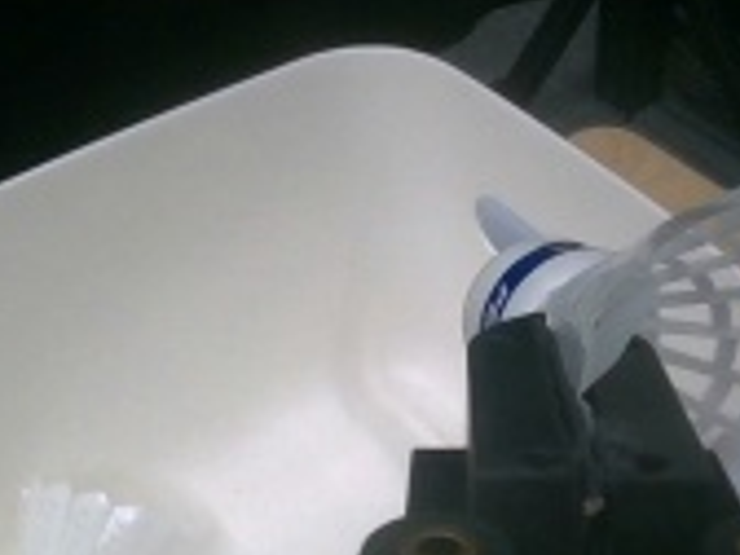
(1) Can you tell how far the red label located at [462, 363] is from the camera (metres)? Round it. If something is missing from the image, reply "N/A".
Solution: N/A
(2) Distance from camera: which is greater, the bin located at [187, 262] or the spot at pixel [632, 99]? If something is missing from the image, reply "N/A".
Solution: The spot at pixel [632, 99]
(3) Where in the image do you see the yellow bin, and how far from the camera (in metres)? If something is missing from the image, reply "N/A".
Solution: N/A
